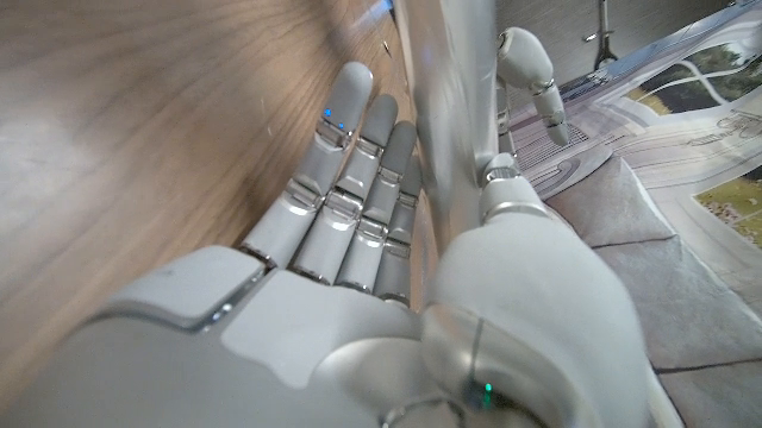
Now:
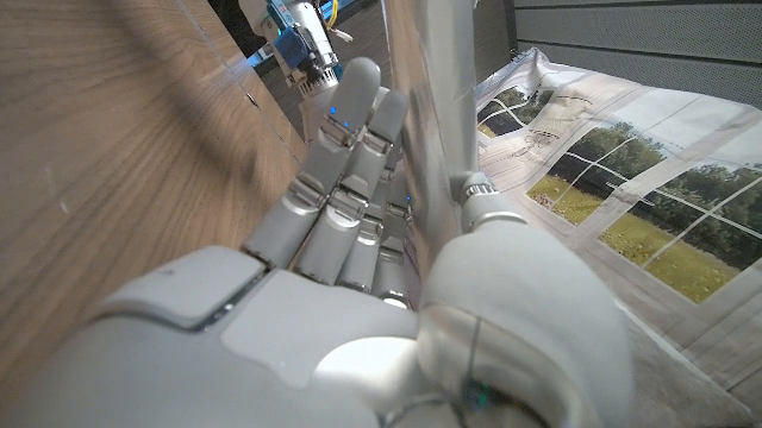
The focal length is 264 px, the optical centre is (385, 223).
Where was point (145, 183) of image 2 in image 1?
[312, 119]
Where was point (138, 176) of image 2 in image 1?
[308, 113]
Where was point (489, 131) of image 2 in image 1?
[661, 105]
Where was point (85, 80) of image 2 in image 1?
[282, 26]
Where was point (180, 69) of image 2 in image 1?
[338, 16]
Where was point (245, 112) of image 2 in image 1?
[380, 61]
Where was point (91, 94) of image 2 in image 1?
[285, 39]
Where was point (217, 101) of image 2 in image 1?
[361, 48]
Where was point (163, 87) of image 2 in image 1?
[327, 33]
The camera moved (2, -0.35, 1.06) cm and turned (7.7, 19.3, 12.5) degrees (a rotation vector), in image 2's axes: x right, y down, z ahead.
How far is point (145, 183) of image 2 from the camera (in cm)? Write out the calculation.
In image 1: (312, 119)
Lens distortion: small, but non-square pixels can throw off triangulation
Depth ≈ 17.3 cm
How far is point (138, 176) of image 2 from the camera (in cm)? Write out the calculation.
In image 1: (308, 113)
Lens distortion: small, but non-square pixels can throw off triangulation
Depth ≈ 17.1 cm
